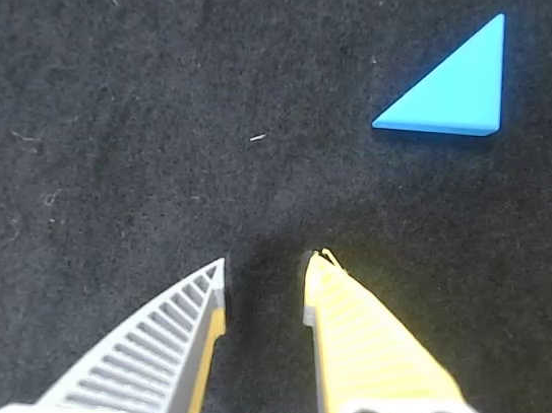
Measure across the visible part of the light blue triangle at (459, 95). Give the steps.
True span ~ 2.4 cm
Opposite edges: (435, 67), (492, 133)
Apparent span = sqrt((492 - 435)**2 + (133 - 67)**2) = 87 px
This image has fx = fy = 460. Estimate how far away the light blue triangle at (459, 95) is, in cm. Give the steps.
Depth = focal length * true span / apparent span = 460 * 2.4 / 87 = 12.7 cm
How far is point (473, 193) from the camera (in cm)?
13.6
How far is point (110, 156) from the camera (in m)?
0.133
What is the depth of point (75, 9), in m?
0.132
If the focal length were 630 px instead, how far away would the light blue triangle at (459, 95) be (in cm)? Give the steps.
Depth = focal length * true span / apparent span = 630 * 2.4 / 87 = 17.4 cm
